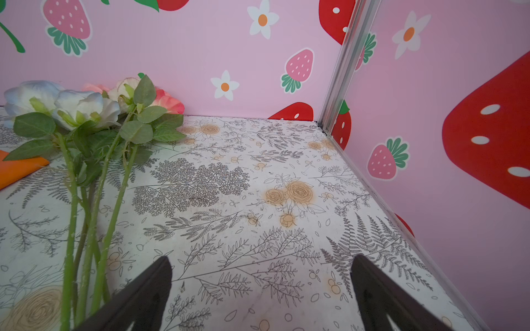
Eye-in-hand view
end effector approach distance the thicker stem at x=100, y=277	3.5 cm
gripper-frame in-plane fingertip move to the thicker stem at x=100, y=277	13.0 cm to the left and 6.0 cm down
